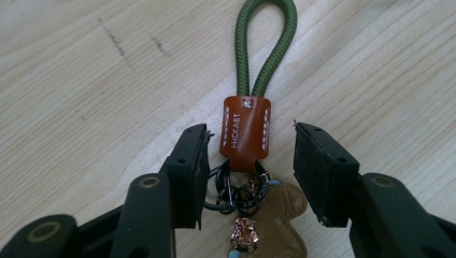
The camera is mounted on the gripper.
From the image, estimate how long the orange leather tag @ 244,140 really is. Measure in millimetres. Around 39 mm
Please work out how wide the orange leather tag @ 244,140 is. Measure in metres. Around 0.024 m
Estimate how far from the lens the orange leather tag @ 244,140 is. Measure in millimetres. Around 120 mm
